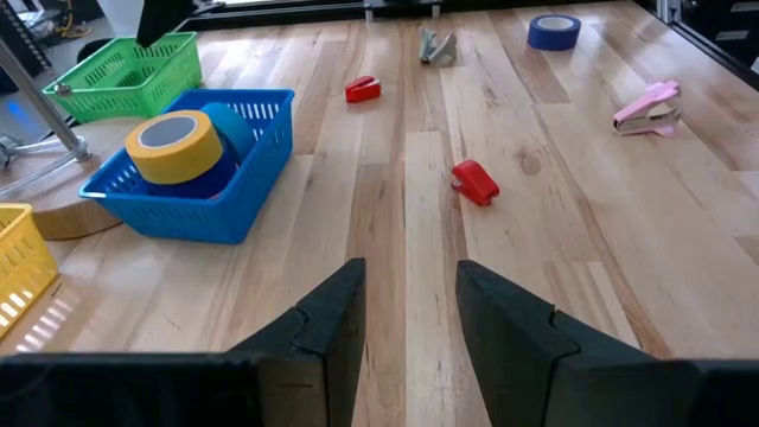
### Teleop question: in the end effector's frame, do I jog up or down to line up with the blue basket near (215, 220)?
Down.

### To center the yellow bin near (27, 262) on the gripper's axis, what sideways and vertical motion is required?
Left by 0.25 m, down by 0.06 m.

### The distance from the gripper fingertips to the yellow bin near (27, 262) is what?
About 0.30 m.

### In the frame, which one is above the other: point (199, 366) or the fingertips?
The fingertips.

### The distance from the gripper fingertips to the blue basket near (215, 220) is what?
About 0.21 m.

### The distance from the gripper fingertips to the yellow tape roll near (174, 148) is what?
About 0.23 m.

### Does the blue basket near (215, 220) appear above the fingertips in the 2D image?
Yes.

